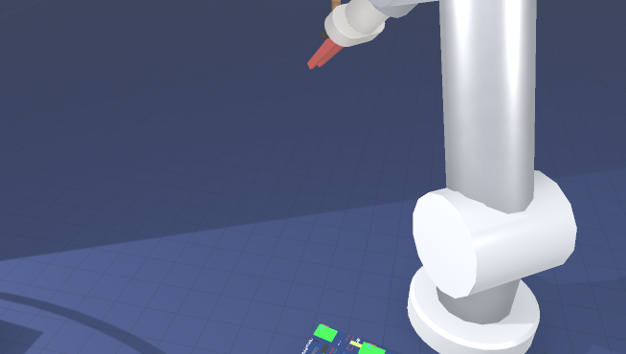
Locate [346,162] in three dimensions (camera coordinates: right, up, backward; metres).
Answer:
(0.057, 0.025, -0.889)

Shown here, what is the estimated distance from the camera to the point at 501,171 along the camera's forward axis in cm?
47.3

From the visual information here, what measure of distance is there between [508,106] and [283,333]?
0.339 m

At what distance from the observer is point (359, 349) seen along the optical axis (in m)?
0.532

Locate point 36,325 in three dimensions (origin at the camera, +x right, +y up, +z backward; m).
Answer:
(-0.318, -0.172, -0.589)

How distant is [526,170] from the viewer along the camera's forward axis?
0.481 m

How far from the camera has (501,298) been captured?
0.533 metres

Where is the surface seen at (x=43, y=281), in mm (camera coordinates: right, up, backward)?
(-341, -133, -647)

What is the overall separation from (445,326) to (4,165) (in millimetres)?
765

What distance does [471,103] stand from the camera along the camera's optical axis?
0.463 m

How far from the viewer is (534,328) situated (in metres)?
0.551

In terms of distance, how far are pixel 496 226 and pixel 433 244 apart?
0.075m

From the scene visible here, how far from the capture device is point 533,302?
57.8 centimetres

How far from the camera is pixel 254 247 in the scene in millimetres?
704

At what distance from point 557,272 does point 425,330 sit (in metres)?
0.223

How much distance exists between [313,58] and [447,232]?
0.461 meters

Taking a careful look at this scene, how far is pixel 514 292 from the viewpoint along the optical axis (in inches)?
21.31
